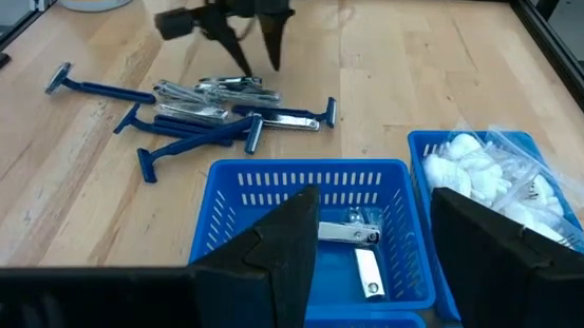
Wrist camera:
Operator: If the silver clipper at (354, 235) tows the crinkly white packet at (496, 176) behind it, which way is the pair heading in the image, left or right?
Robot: Left
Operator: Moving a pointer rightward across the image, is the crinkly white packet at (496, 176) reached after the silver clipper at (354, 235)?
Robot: Yes
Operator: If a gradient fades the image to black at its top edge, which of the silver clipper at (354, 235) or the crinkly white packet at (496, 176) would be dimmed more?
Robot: The crinkly white packet
